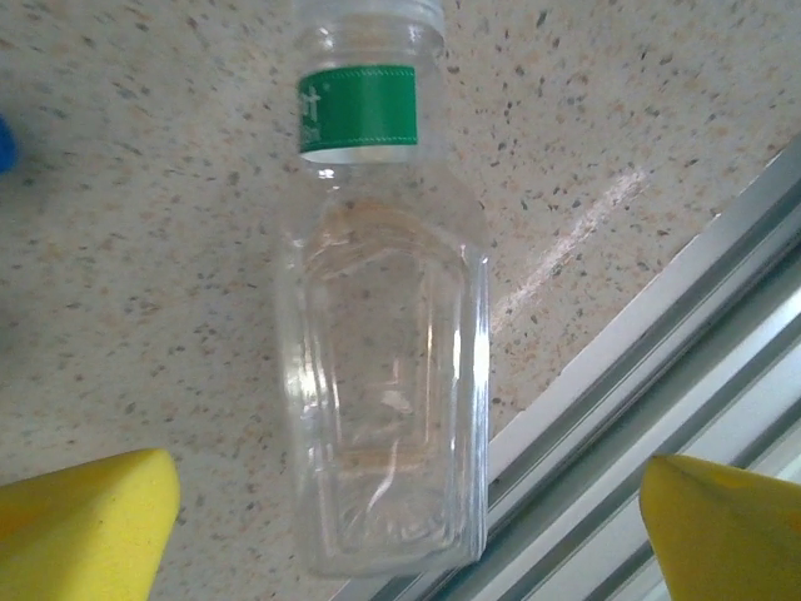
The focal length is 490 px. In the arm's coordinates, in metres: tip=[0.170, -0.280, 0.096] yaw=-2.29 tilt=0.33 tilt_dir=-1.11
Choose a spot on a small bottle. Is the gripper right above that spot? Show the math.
Small bottle: pixel (382, 276)
Going straight down, the gripper lands at: (392, 415)
Error right in the picture ~ -0.002 m
Error up in the picture ~ 0.034 m
Picture right, in the arm's axes = (cos(yaw), sin(yaw)) = (cos(-2.29), sin(-2.29)) = (-0.659, -0.752)
Picture up, in the arm's axes = (-sin(yaw), cos(yaw)) = (0.752, -0.659)
Move = error right * picture right + error up * picture up = -0.002 * (-0.659, -0.752) + 0.034 * (0.752, -0.659) = (0.027, -0.021) m
Goal = tip + move = (0.170, -0.280) + (0.027, -0.021) = (0.197, -0.301) m
Distance to move = sqrt(0.027**2 + (-0.021)**2) = 0.034 m
Lined up (within 0.02 m)? 0.034 >= 0.02, so no
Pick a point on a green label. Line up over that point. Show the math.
Green label: pixel (352, 105)
Going straight down, the gripper lands at: (392, 415)
Error right in the picture ~ -0.008 m
Error up in the picture ~ 0.075 m
Picture right, in the arm's axes = (cos(yaw), sin(yaw)) = (cos(-2.29), sin(-2.29)) = (-0.659, -0.752)
Picture up, in the arm's axes = (-sin(yaw), cos(yaw)) = (0.752, -0.659)
Move = error right * picture right + error up * picture up = -0.008 * (-0.659, -0.752) + 0.075 * (0.752, -0.659) = (0.062, -0.043) m
Goal = tip + move = (0.170, -0.280) + (0.062, -0.043) = (0.232, -0.323) m
Distance to move = sqrt(0.062**2 + (-0.043)**2) = 0.075 m
Lined up before the move (within 0.02 m)? 0.075 >= 0.02, so no
